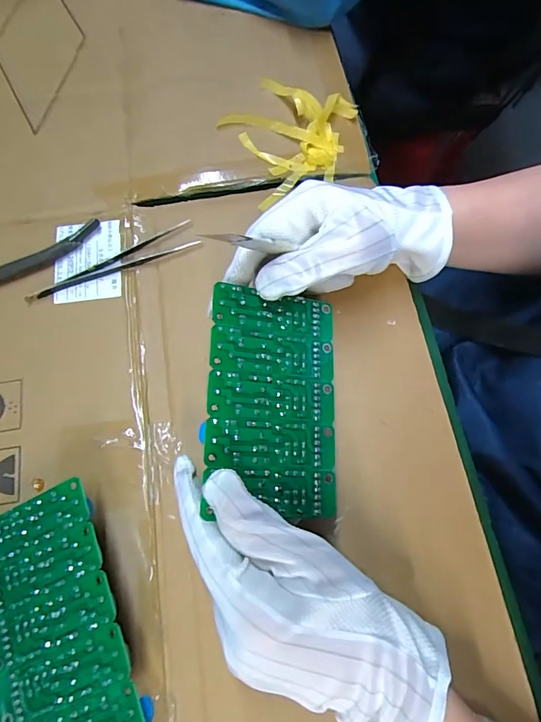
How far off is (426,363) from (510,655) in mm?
177

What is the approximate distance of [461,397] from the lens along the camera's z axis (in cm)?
35.6

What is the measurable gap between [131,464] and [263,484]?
0.328 ft

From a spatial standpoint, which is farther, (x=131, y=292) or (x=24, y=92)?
(x=24, y=92)

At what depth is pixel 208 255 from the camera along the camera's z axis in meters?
0.33

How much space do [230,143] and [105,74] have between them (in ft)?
0.47

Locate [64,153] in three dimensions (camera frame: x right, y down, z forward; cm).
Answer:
(-17.7, -17.8, 35.8)

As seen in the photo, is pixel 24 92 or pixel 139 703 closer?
pixel 139 703

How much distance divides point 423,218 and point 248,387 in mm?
155

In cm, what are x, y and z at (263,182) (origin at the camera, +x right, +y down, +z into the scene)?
(-0.6, -14.5, 34.1)

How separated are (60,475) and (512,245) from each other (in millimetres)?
356

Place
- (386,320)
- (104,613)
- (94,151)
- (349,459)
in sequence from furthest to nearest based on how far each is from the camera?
(94,151)
(386,320)
(349,459)
(104,613)

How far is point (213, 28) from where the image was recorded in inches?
15.62

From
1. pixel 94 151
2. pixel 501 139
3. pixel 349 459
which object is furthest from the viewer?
pixel 501 139

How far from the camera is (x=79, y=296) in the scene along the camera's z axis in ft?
1.02

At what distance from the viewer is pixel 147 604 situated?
24.9 cm

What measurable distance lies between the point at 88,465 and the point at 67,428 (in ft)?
0.10

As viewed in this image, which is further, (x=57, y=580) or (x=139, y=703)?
(x=57, y=580)

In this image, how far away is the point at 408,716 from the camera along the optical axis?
0.583 ft

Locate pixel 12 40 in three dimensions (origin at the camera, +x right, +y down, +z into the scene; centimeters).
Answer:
(-24.2, -30.0, 39.2)

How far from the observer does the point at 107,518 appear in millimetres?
264

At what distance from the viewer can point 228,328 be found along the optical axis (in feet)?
0.78

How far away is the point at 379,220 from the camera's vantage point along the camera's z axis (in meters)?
0.25
